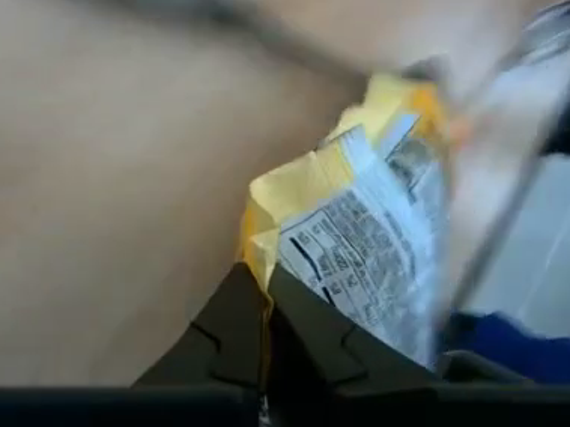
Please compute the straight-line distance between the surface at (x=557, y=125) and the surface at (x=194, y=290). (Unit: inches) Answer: 13.5 inches
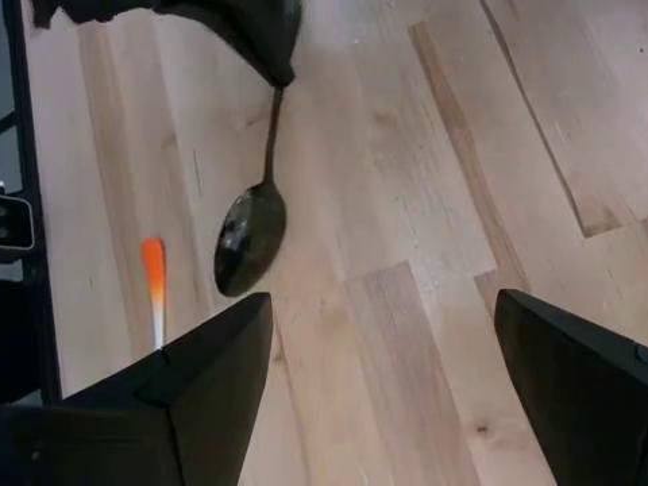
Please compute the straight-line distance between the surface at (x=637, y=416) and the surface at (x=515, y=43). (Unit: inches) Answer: 8.9 inches
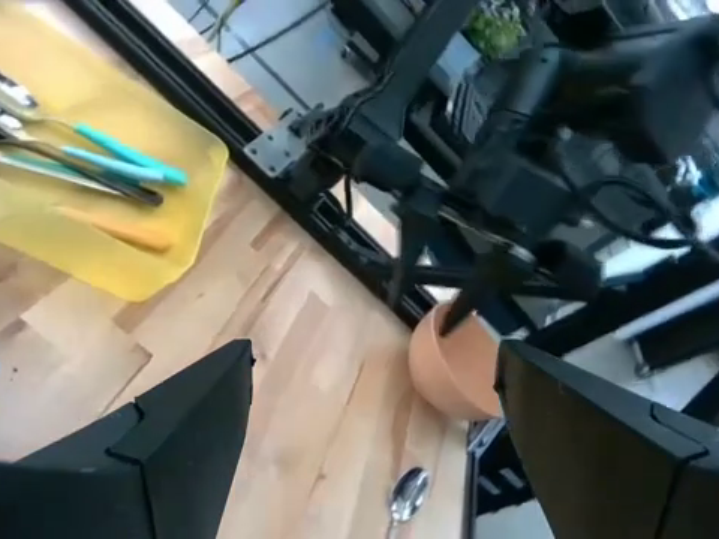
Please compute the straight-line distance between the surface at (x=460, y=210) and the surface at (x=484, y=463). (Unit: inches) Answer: 21.5 inches
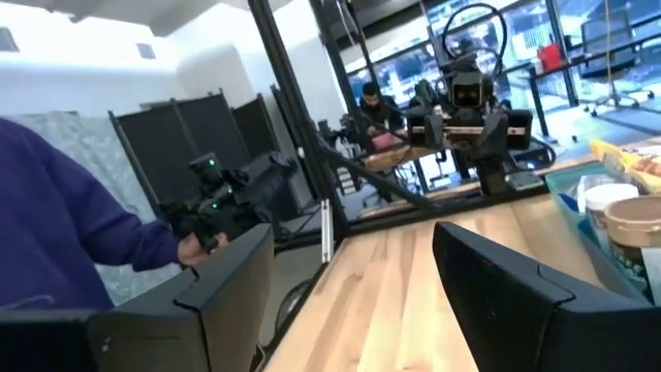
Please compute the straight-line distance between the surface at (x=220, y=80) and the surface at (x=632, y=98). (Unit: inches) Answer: 188.0 inches
